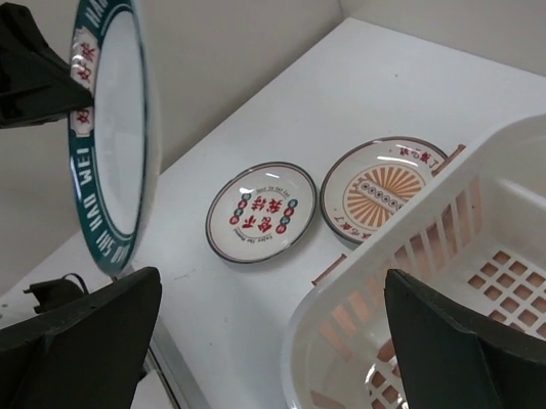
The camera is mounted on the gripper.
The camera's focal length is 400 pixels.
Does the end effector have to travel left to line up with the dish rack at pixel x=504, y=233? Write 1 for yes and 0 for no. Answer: 0
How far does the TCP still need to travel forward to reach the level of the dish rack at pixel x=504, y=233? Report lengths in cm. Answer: Approx. 21.8 centimetres
